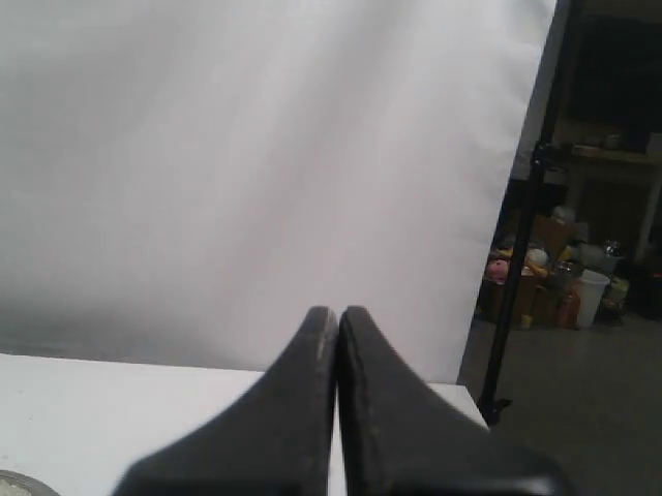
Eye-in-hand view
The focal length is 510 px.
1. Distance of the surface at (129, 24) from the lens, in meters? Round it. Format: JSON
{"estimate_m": 0.64}
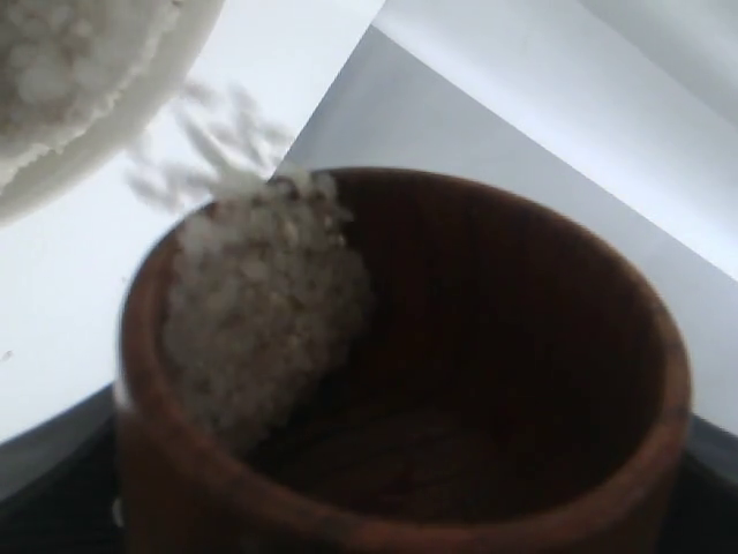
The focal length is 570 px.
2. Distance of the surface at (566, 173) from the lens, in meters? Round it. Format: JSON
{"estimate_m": 0.37}
